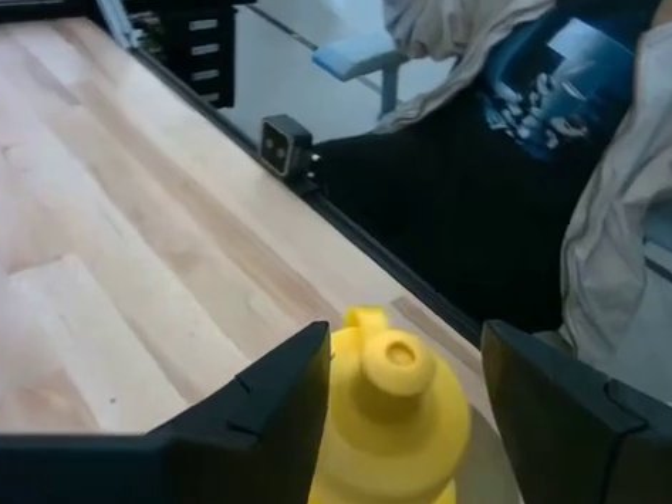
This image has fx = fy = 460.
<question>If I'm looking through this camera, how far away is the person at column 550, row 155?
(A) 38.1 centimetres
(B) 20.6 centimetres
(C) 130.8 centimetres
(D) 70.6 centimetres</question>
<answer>D</answer>
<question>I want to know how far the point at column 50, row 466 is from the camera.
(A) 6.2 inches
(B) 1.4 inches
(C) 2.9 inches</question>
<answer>B</answer>
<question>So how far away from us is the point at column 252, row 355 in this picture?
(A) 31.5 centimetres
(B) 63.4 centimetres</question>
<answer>A</answer>
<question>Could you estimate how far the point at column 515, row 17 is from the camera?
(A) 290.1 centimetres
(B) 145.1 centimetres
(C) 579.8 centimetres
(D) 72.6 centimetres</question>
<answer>D</answer>
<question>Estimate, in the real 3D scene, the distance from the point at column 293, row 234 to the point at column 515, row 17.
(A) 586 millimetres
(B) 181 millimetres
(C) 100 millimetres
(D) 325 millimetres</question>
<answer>A</answer>
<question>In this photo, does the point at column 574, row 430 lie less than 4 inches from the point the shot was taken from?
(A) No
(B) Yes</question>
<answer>B</answer>
